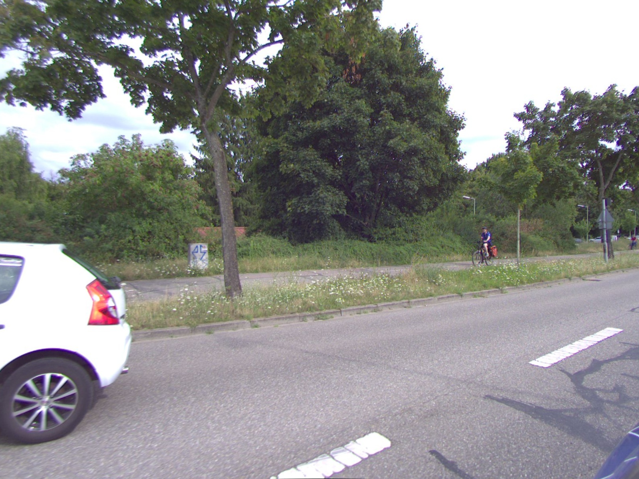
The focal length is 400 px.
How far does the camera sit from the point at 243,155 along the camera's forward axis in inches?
1567

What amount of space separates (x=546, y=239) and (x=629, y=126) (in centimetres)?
1197

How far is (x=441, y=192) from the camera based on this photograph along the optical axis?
2180 centimetres

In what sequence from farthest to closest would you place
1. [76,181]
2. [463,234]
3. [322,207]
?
1. [463,234]
2. [322,207]
3. [76,181]

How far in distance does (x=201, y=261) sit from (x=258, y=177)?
7.74 m

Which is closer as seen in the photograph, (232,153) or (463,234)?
(463,234)

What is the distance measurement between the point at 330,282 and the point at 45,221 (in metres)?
10.2

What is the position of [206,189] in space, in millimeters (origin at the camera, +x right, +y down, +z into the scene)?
(-11860, -5092, 41705)

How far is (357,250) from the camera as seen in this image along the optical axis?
59.5ft

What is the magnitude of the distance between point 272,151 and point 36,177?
2847 cm

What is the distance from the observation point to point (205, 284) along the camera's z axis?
11.3 metres

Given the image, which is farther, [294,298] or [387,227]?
[387,227]

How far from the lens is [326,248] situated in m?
16.8

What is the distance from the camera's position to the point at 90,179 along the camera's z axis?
13996 millimetres

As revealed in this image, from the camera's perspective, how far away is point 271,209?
63.1 feet

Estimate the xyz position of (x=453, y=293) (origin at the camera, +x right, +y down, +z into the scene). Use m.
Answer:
(3.48, 1.36, 10.30)

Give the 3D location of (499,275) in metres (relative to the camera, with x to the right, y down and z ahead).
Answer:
(5.69, 1.08, 12.49)

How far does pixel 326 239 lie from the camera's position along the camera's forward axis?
18.1m

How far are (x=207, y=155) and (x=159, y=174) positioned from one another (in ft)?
82.7

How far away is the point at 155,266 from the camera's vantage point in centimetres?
1300

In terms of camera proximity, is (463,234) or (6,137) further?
(6,137)

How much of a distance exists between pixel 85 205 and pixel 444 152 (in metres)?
15.7

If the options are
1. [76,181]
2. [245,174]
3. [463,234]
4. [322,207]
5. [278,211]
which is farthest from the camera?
[463,234]
